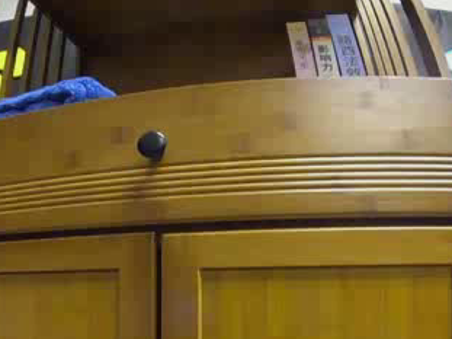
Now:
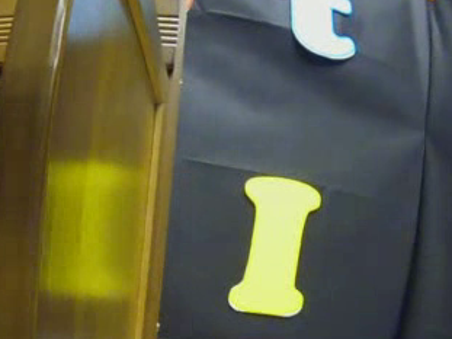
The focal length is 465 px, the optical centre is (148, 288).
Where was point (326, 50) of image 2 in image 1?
out of view
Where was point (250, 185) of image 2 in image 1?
out of view
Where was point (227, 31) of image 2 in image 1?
hidden
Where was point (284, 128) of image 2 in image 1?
out of view
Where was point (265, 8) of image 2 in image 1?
hidden
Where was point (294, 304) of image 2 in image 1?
out of view
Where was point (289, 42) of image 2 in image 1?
out of view
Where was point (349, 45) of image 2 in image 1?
out of view
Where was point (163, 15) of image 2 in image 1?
out of view
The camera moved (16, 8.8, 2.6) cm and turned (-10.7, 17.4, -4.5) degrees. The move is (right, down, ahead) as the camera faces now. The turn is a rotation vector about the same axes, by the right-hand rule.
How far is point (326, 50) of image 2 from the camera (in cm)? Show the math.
Same point in image 1: out of view, so can't triangulate
Depth ≈ 83.5 cm
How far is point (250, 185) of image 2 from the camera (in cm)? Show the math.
Same point in image 1: out of view, so can't triangulate
Depth ≈ 89.9 cm
